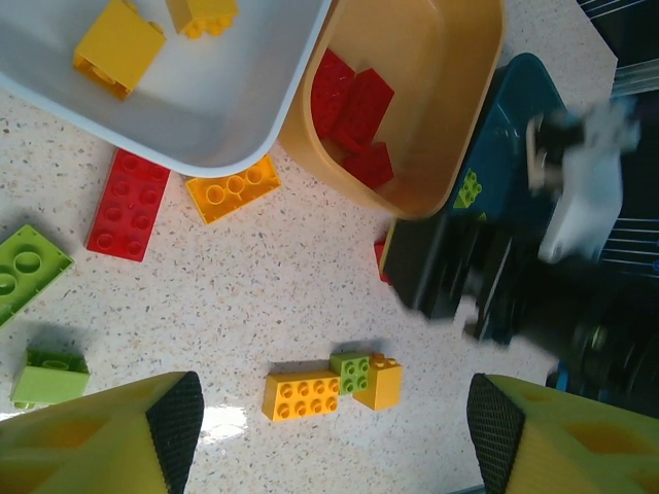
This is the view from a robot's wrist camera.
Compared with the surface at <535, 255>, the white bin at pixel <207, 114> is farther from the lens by 7.8 centimeters.
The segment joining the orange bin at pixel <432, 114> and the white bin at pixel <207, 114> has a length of 22.1 centimeters.
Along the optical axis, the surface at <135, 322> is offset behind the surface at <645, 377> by 10.4 centimeters.
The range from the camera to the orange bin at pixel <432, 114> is 39.2 centimeters.
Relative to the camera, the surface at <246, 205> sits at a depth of 30.5 centimeters.
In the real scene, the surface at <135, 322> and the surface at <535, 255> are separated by 24.7 centimeters, point to point.
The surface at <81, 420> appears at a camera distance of 6.9 centimeters.
